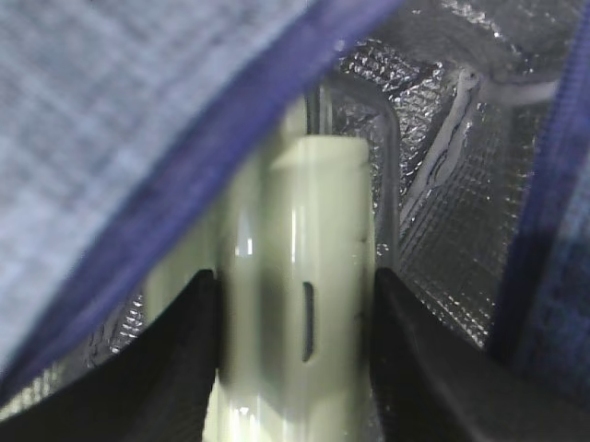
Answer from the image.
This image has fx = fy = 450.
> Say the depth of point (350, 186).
I'd say 8.8 cm.
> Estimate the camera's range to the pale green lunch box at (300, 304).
The depth is 8.8 cm.
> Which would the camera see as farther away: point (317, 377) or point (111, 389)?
Point (317, 377) is the farther one.
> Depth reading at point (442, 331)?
8.5 cm.
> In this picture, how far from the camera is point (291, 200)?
Around 8.8 cm.
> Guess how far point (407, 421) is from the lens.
Somewhere near 8.2 cm.
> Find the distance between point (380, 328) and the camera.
The depth is 10.0 cm.
